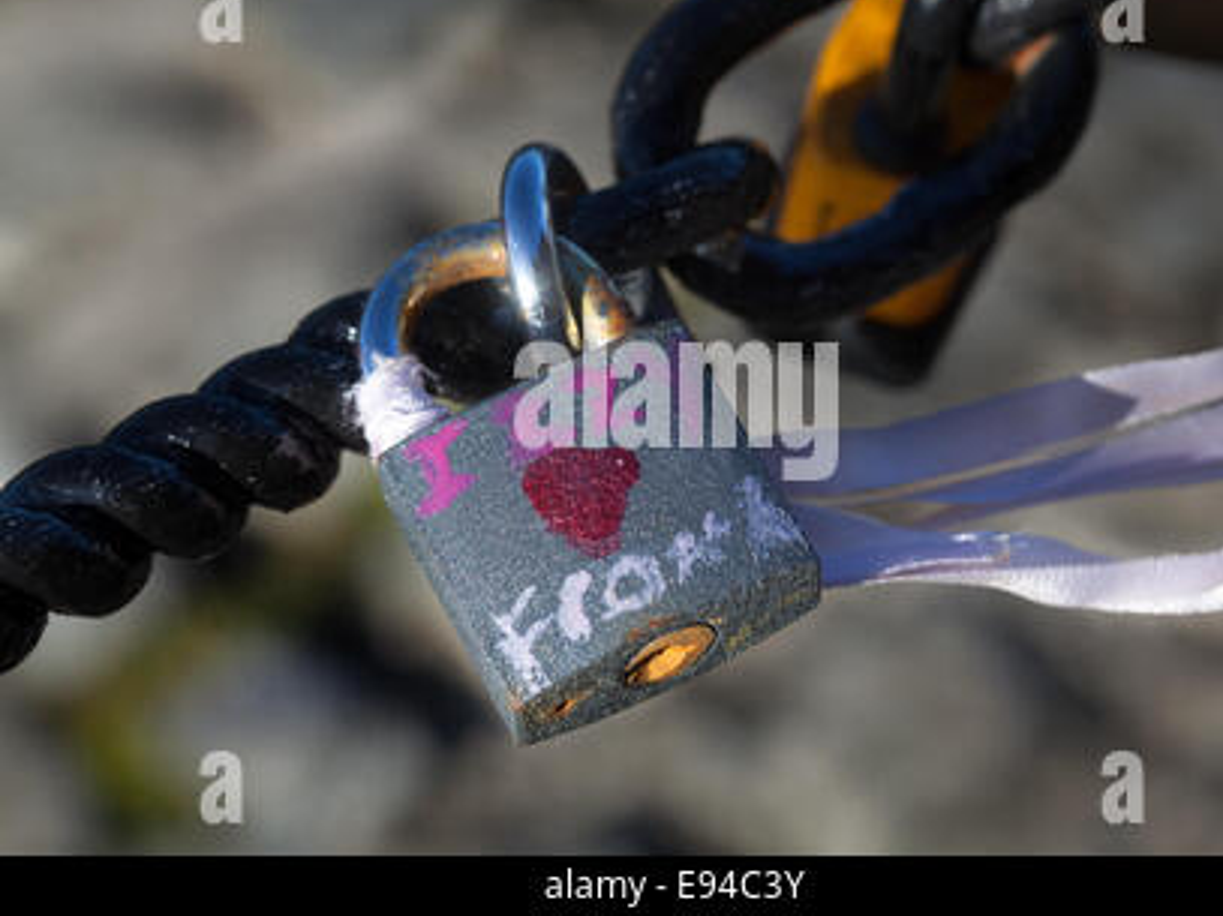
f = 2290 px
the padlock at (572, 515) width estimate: 3.8 cm.
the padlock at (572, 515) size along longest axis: 5.6 cm.
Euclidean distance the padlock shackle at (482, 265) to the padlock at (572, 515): 3.7 cm.
